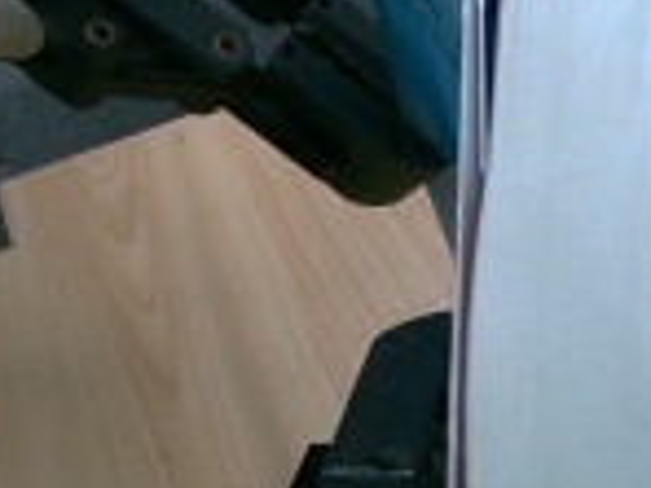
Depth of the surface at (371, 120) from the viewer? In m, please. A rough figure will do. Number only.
0.19

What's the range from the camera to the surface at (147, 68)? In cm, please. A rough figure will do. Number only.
18

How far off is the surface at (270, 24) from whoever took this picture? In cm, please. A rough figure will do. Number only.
21

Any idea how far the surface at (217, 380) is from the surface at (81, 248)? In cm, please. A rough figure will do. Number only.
9

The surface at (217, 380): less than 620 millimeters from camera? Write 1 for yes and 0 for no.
1

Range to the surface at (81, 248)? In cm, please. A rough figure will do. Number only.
42

